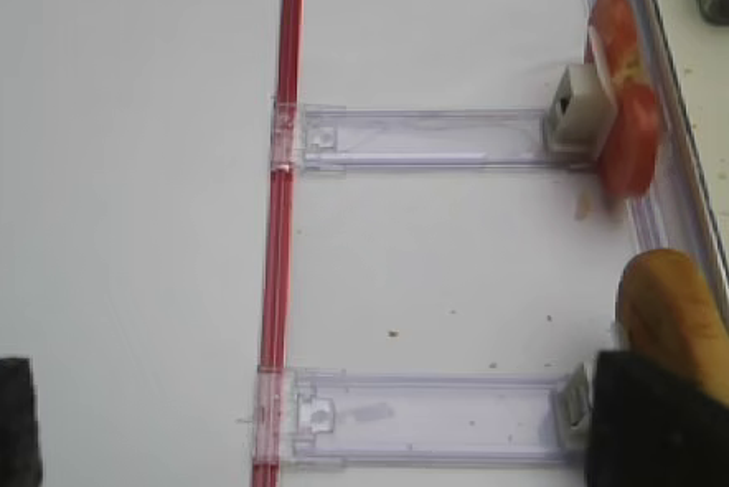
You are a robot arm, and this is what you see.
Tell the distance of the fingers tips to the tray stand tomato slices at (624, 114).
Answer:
about 10.0 inches
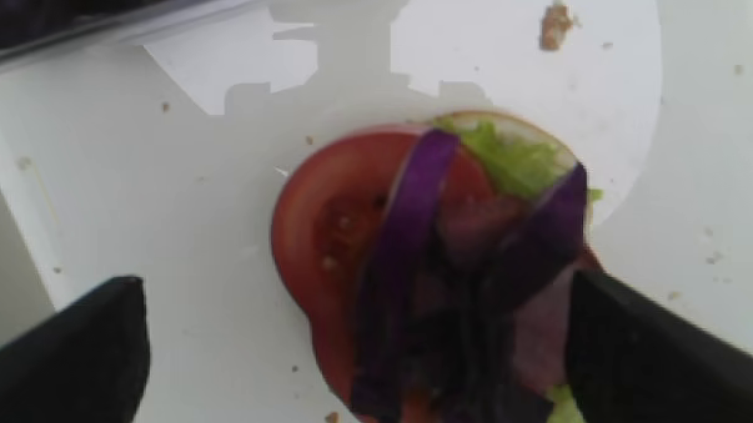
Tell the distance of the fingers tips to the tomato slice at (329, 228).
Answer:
about 1.6 inches
